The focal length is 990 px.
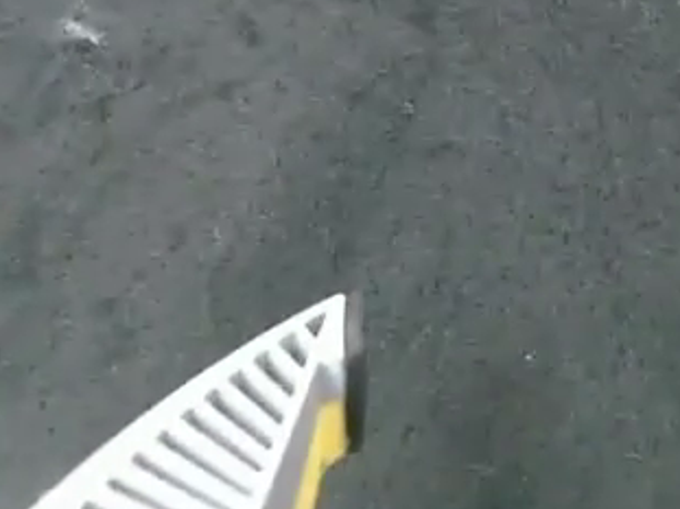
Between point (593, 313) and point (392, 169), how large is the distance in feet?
0.149

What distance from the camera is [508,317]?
177mm

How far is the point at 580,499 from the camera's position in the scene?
6.58 inches

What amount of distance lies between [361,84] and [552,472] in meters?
0.080

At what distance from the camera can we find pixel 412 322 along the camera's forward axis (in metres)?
0.176

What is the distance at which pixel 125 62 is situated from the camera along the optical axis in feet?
0.628

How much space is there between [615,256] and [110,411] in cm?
9.3

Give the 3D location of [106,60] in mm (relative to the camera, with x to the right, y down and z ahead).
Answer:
(-45, -37, 191)

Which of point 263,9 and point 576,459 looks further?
point 263,9

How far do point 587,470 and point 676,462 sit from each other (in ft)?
0.052

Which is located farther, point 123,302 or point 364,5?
point 364,5

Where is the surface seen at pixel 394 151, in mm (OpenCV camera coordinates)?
(10, -19, 187)

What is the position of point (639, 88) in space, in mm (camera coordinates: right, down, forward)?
(61, -33, 196)

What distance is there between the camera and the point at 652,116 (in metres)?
0.193

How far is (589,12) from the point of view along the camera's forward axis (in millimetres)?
202

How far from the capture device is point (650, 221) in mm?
185

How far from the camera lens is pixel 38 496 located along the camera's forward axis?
16.3 cm

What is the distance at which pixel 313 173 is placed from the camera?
0.185 m

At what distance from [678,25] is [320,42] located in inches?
2.98

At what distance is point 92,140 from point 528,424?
93mm
